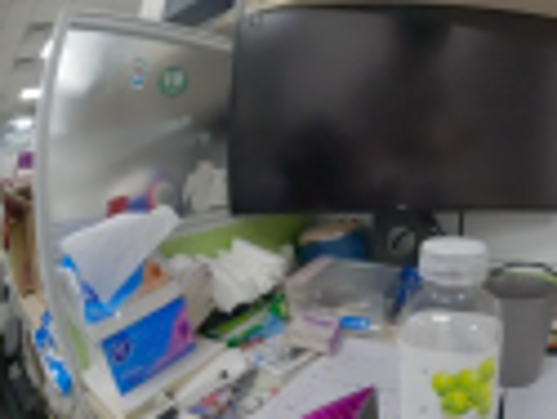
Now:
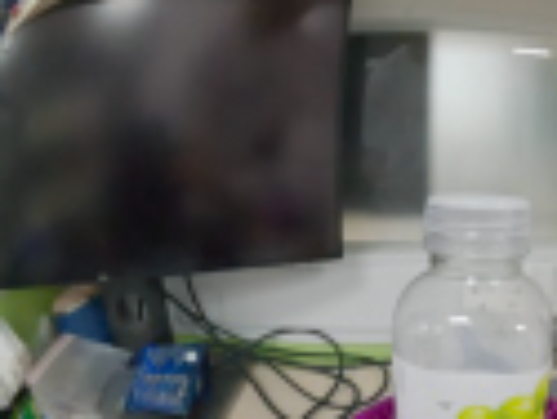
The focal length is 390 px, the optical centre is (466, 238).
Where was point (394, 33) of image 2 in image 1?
out of view
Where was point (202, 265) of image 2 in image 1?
[482, 207]
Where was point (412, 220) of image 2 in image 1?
out of view
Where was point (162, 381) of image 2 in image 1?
hidden
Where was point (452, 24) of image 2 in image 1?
out of view
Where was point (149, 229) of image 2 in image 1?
[445, 180]
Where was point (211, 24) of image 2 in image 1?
[491, 54]
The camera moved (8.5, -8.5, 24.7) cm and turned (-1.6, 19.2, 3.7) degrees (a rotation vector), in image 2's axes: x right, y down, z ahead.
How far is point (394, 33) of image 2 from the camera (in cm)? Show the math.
Match in image 1: out of view, so can't triangulate
Depth ≈ 40.7 cm
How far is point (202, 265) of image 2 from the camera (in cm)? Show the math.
Match in image 1: (482, 207)
Lens distortion: too large to triangulate
Depth ≈ 31.7 cm
